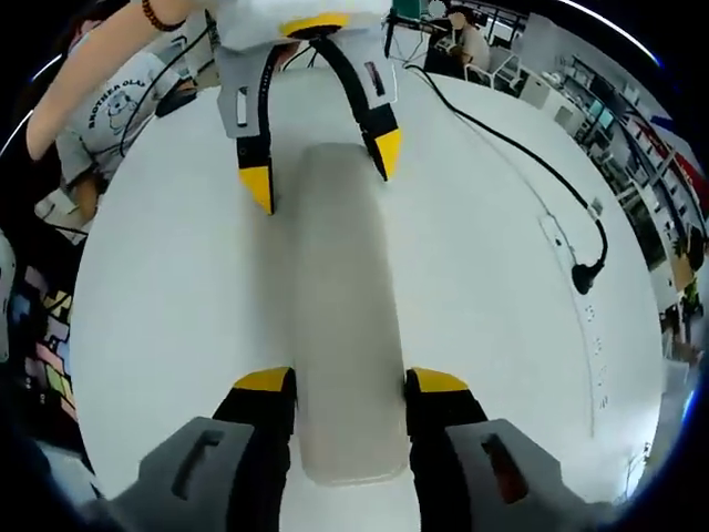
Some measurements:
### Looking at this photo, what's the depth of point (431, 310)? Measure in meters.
0.152

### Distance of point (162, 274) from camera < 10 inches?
Yep

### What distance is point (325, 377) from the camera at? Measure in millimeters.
95

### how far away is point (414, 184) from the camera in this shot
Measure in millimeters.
203

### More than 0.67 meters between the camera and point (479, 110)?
Nope

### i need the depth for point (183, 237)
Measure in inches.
6.4

